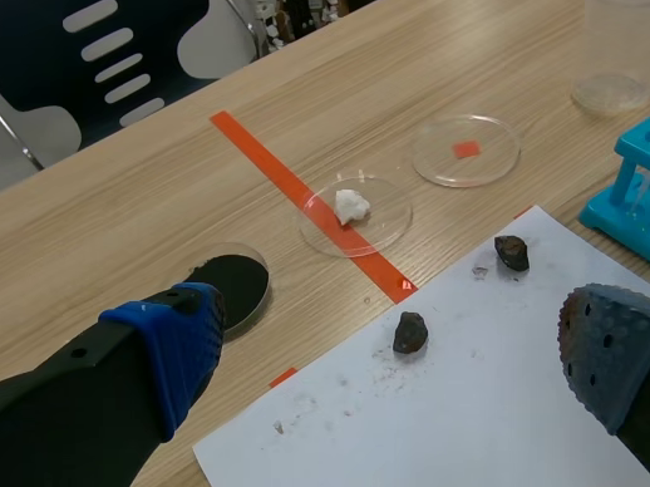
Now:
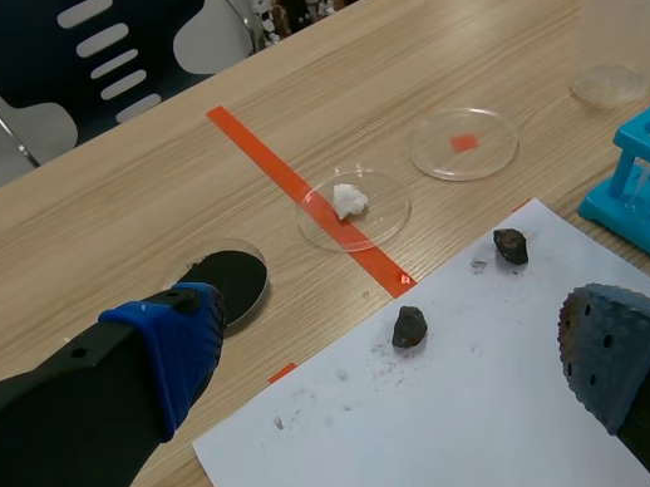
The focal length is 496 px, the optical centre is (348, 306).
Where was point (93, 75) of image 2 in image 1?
[97, 79]
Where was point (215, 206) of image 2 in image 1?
[217, 210]
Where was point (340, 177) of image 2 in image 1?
[342, 183]
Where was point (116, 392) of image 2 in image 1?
on the gripper
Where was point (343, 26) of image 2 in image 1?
[346, 33]
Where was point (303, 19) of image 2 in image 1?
[306, 25]
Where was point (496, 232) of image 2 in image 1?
[497, 239]
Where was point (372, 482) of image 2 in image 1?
out of view
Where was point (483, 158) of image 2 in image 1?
[485, 165]
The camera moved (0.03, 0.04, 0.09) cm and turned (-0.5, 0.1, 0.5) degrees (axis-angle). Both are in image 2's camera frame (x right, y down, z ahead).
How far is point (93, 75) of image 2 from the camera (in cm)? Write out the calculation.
Same point in image 1: (97, 79)
Lens distortion: small
Corrected for the turn = (97, 79) rotated by (0.5, -0.1, -0.5) degrees = (93, 76)
Disparity in y = 76 - 75 = 1 px, too small to triangulate
Depth by eye: about 98.9 cm
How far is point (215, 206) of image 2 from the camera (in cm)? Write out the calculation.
Same point in image 1: (217, 210)
Lens distortion: small
Corrected for the turn = (217, 210) rotated by (0.5, -0.1, -0.5) degrees = (215, 207)
Disparity in y = 207 - 206 = 1 px, too small to triangulate
Depth by eye: about 42.6 cm
